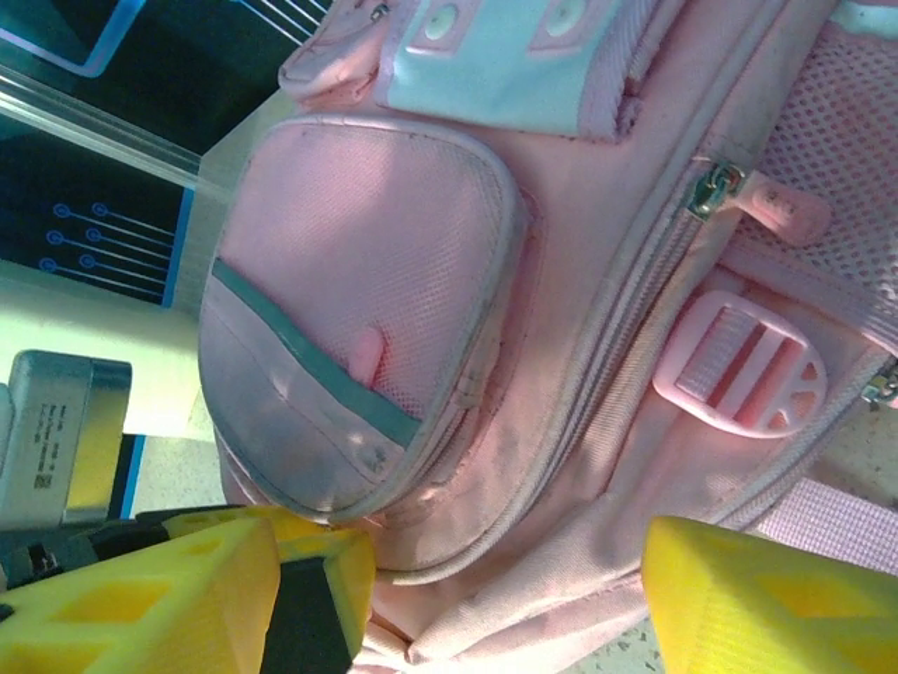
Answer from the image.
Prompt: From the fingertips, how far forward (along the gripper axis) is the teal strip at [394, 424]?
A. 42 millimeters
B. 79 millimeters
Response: B.

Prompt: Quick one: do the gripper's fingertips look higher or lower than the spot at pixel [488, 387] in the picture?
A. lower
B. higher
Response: A.

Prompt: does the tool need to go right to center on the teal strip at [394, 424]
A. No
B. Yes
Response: A.

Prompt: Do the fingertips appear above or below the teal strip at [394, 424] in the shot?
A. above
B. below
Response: B.

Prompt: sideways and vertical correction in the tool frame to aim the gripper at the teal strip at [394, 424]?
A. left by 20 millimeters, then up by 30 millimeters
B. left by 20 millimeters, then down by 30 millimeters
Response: B.

